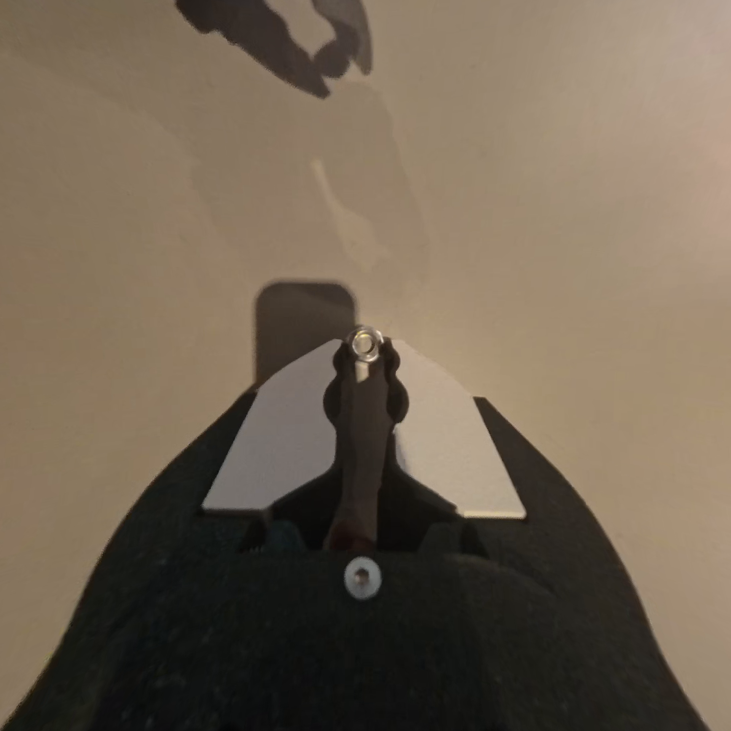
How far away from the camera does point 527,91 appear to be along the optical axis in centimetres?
16.4

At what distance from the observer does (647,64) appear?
0.168 m

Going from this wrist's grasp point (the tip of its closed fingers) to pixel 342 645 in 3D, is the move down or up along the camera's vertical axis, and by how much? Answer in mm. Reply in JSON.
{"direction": "down", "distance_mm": 48}

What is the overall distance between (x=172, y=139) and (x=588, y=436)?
0.838ft

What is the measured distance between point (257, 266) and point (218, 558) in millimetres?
131

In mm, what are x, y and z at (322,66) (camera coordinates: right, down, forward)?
(-23, -158, 162)

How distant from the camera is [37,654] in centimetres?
13.2

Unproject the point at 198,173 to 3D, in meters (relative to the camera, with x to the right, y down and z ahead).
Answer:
(-0.084, -0.097, 0.154)

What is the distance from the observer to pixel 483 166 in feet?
0.526

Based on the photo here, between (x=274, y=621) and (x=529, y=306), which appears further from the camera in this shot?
(x=529, y=306)

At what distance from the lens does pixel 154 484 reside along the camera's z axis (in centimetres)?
6.7

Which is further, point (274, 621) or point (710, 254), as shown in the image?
point (710, 254)

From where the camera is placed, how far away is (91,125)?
0.506 feet

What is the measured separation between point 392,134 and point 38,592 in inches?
10.71

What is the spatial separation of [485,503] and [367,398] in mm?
88

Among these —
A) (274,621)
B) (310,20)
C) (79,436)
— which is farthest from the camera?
(310,20)

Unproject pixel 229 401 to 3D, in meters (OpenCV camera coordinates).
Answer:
(-0.064, 0.017, 0.146)

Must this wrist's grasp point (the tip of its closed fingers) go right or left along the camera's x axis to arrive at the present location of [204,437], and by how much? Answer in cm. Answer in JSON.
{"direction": "left", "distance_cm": 4.2}

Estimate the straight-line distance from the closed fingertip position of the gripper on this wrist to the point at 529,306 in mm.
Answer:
86

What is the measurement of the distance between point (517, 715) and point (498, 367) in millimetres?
131

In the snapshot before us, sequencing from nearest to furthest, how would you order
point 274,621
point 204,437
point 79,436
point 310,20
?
point 274,621 < point 204,437 < point 79,436 < point 310,20

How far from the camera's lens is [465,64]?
0.164 meters

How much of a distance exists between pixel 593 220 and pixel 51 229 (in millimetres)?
272

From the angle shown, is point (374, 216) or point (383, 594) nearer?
point (383, 594)

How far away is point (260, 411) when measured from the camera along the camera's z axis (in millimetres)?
87

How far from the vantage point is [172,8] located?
0.528 feet

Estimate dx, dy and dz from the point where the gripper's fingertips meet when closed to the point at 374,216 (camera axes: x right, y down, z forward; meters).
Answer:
(0.005, -0.067, 0.013)
